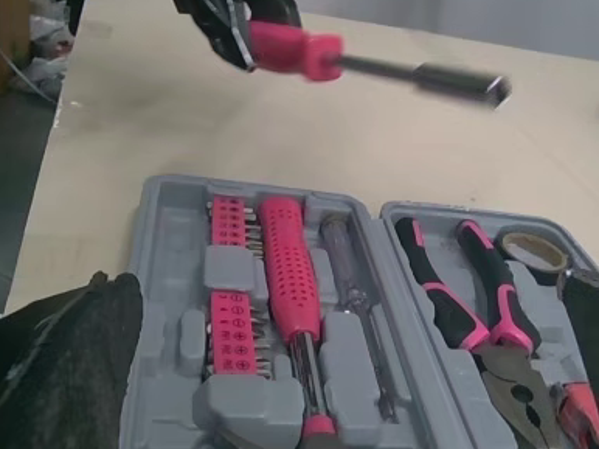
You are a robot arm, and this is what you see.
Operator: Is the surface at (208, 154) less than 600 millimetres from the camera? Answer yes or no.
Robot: Yes
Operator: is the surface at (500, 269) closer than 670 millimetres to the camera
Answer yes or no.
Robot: Yes
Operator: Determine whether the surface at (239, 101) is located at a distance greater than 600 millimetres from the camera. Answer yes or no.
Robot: No
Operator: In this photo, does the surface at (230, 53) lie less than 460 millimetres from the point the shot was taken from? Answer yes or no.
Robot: Yes
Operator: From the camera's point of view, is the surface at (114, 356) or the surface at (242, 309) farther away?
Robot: surface at (242, 309)
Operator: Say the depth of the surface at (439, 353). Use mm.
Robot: 260
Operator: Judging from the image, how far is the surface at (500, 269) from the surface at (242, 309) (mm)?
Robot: 142
